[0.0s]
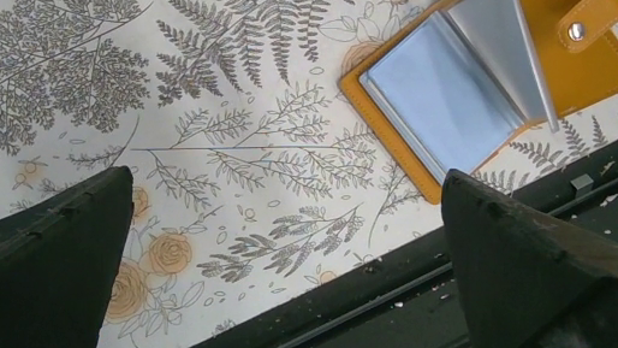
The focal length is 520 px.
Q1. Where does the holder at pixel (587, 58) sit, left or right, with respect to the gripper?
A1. right

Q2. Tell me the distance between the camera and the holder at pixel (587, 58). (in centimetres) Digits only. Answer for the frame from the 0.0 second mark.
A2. 29.2

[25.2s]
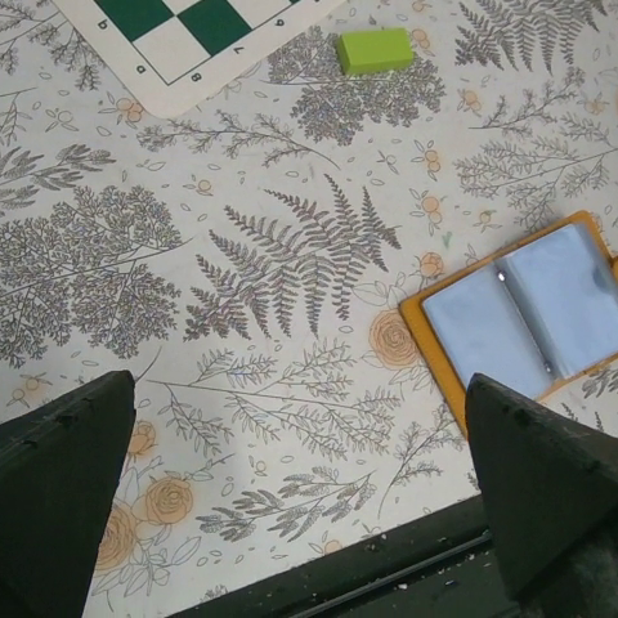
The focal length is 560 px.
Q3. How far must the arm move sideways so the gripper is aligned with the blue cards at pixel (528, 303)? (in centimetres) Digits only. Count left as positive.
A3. -15.5

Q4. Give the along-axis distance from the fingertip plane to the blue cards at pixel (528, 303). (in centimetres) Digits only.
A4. 16.7

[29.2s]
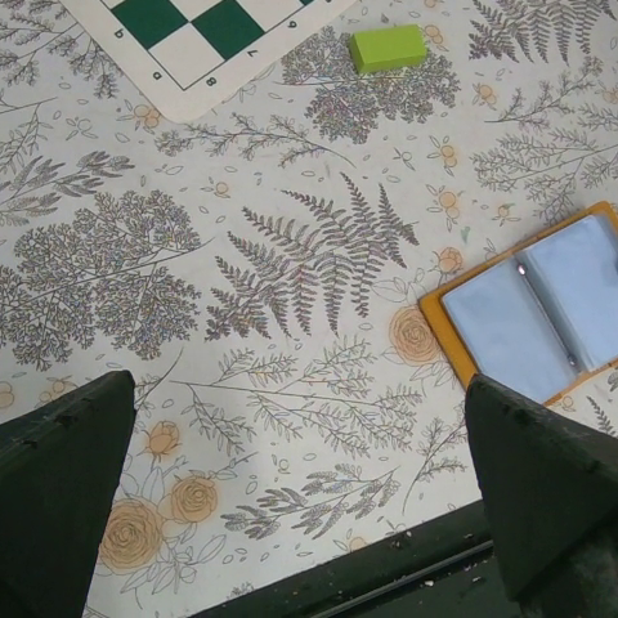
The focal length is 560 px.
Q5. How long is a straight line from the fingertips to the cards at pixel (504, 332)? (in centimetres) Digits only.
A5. 25.5

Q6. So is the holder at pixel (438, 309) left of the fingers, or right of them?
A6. right

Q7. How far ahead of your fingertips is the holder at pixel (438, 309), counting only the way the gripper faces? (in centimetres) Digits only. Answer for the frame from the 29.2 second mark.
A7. 15.6

